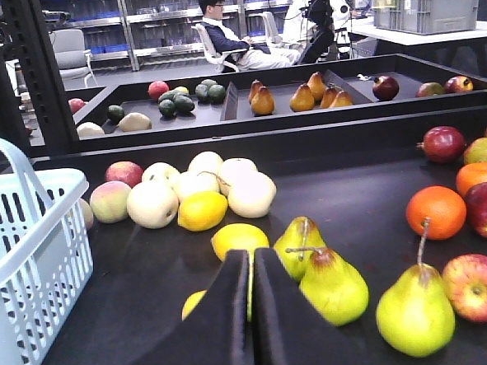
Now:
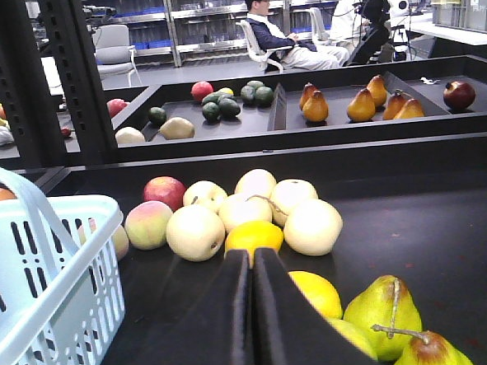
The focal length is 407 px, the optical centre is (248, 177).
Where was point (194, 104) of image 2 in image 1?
[151, 102]
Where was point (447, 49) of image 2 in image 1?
[387, 49]
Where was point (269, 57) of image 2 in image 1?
[225, 59]
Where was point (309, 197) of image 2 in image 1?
[249, 170]
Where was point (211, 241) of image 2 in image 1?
[166, 210]
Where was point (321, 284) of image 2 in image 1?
[254, 231]
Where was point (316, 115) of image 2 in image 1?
[263, 108]
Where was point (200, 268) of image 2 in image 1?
[158, 233]
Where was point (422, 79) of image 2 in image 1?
[358, 76]
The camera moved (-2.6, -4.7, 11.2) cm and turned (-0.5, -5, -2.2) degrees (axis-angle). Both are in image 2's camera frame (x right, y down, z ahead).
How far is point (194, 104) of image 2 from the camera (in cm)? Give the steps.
Match in image 1: (151, 102)
Lens distortion: small
With the camera's turn undone = (151, 102) rotated by (0.5, 5, 2.2) degrees = (191, 97)
Parallax in y = 97 − 104 = -7 px, too small to triangulate
Depth by eye ≈ 150.8 cm
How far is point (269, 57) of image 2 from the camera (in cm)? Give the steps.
Match in image 1: (225, 59)
Lens distortion: small
With the camera's turn undone = (225, 59) rotated by (0.5, 5, 2.2) degrees = (265, 55)
Parallax in x = 265 − 269 = -4 px, too small to triangulate
Depth by eye ≈ 321.8 cm
